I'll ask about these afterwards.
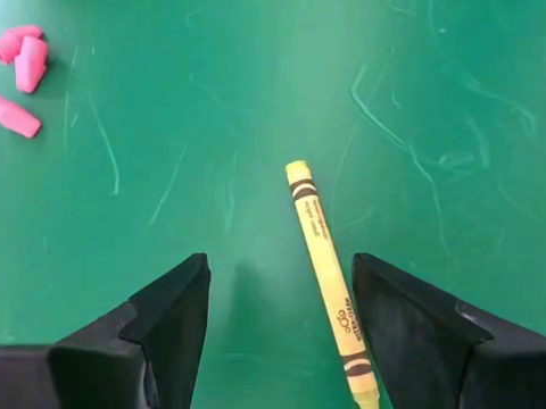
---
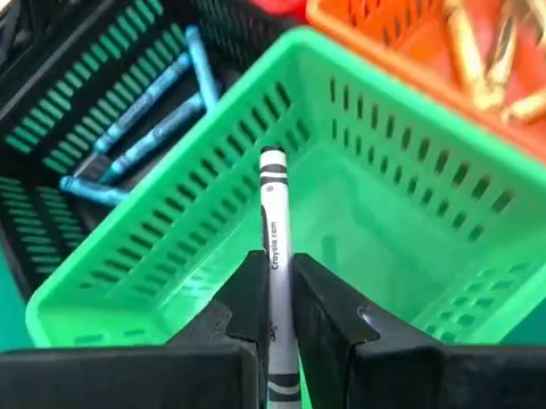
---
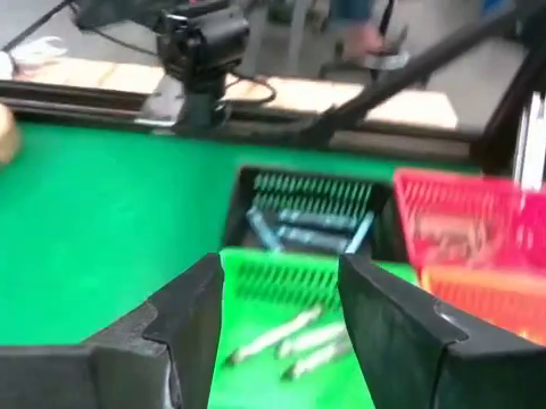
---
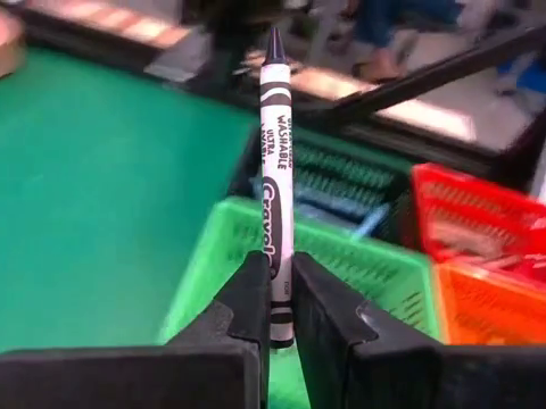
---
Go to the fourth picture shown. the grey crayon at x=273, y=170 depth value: 3.9 inches
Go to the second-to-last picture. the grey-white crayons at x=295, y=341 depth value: 11.4 inches
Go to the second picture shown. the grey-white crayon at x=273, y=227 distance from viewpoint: 4.2 inches
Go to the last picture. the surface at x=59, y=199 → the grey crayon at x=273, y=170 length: 9.9 inches
